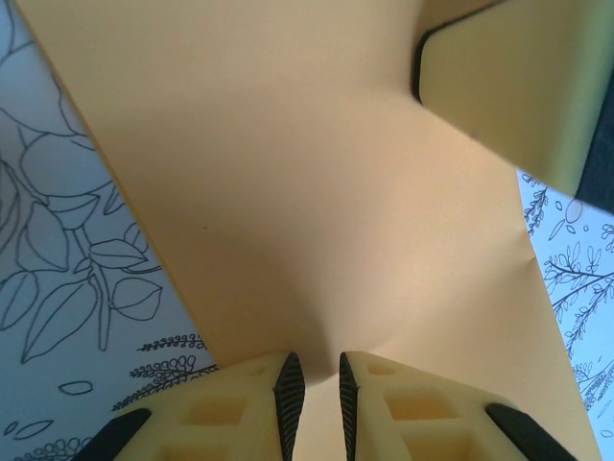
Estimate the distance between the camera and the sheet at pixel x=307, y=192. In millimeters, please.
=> 83
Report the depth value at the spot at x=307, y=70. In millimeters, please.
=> 77
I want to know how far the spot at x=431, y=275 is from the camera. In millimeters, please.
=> 105
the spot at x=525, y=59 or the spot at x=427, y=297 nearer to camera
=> spot at x=525, y=59
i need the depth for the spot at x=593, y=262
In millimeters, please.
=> 142
